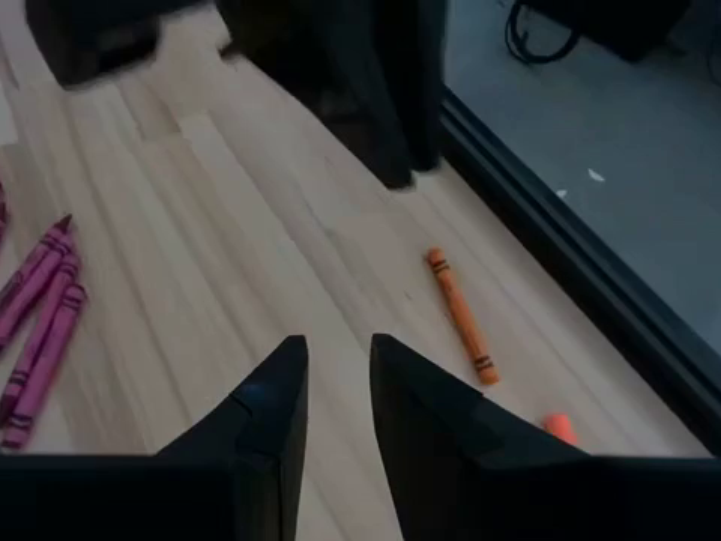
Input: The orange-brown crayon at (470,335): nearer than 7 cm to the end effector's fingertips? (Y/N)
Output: N.
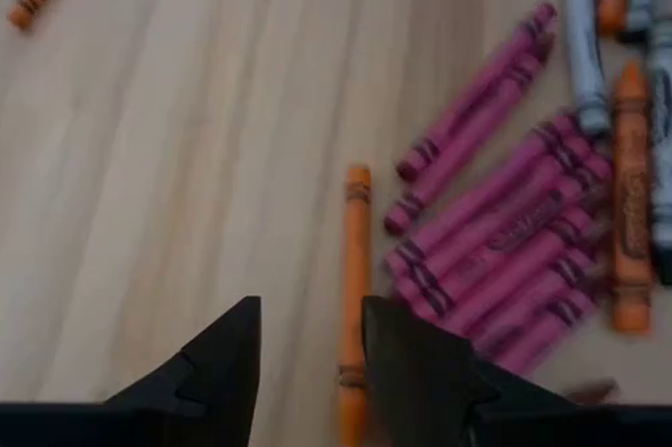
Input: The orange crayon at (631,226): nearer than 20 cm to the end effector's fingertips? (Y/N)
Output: Y.
